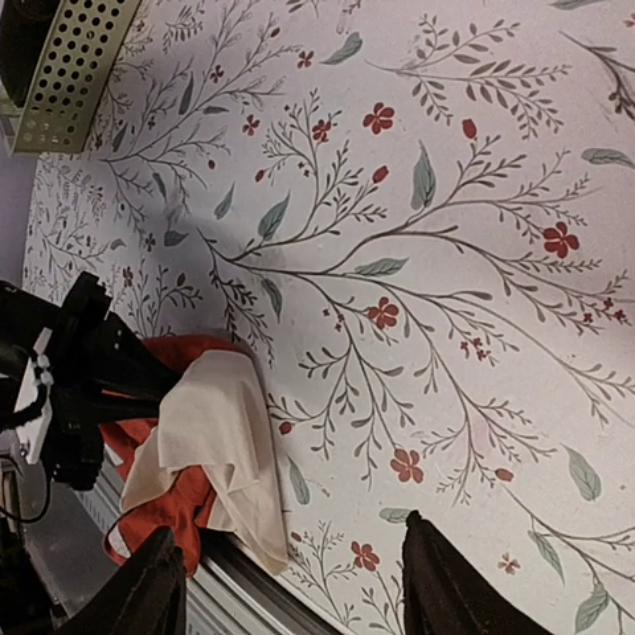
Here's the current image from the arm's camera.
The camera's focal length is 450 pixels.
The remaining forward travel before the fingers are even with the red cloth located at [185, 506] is 0.16 metres.
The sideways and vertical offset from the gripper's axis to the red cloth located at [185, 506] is 0.08 metres to the left and 0.17 metres down.
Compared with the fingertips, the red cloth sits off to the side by 0.08 metres to the left.
